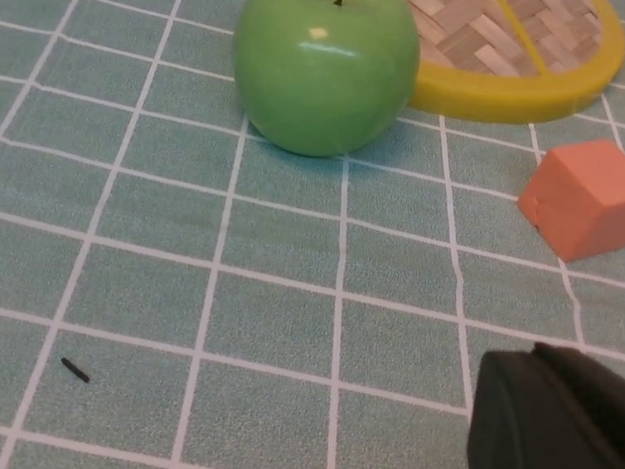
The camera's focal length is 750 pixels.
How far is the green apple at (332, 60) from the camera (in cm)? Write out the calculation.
Real size ≈ 7.3 cm
Edge pixels: (233, 60), (418, 60)
Apparent size = 418 − 233 = 185 px
Distance = focal length × real size / apparent size = 750 × 7.3 / 185 = 29.6 cm
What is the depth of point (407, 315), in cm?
27.6
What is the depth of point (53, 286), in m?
0.25
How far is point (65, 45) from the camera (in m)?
0.35
